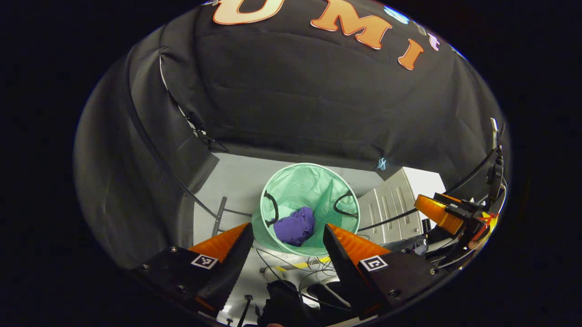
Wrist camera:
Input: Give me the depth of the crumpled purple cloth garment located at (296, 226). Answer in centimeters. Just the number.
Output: 77.4
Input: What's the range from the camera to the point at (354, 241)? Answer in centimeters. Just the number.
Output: 10.2
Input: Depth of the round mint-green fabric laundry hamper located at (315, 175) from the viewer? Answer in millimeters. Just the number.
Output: 672
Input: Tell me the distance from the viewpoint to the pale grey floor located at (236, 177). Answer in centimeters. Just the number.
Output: 101.8
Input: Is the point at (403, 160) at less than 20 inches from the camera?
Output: no
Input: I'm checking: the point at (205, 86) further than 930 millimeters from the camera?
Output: no
